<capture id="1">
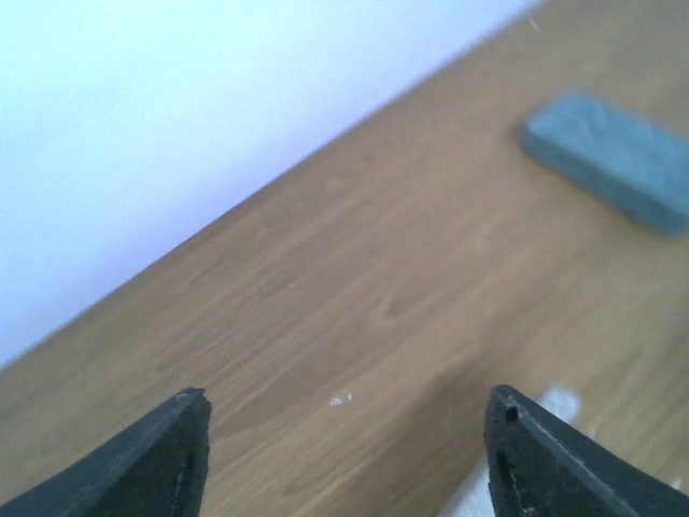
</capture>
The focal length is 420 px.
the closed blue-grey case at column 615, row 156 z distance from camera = 0.35 m
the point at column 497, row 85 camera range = 0.48 m
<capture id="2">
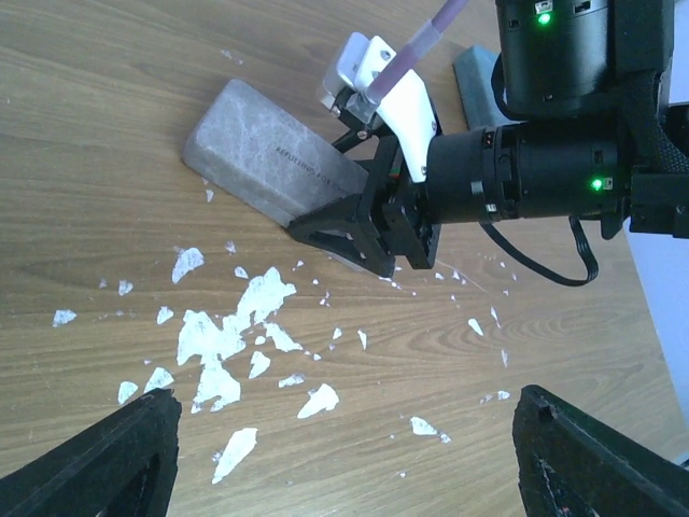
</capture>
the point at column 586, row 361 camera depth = 0.50 m
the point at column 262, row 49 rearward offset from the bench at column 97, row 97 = 0.09 m
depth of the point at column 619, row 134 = 0.20 m
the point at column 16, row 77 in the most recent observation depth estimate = 0.24 m
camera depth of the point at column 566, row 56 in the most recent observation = 0.19 m
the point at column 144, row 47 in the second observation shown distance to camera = 0.29 m
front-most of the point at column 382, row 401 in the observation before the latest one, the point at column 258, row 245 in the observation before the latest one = the point at column 382, row 401 in the observation before the latest one
